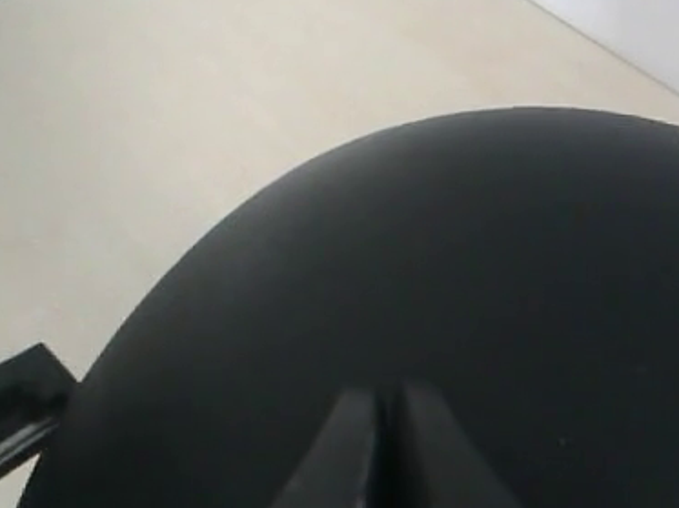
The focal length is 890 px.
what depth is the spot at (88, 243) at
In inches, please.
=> It's 26.2 inches away.
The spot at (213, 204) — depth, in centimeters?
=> The camera is 66.7 centimeters from the spot at (213, 204).
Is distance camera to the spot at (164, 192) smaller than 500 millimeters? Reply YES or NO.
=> NO
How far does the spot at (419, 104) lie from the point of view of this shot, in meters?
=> Estimated at 0.692 meters.
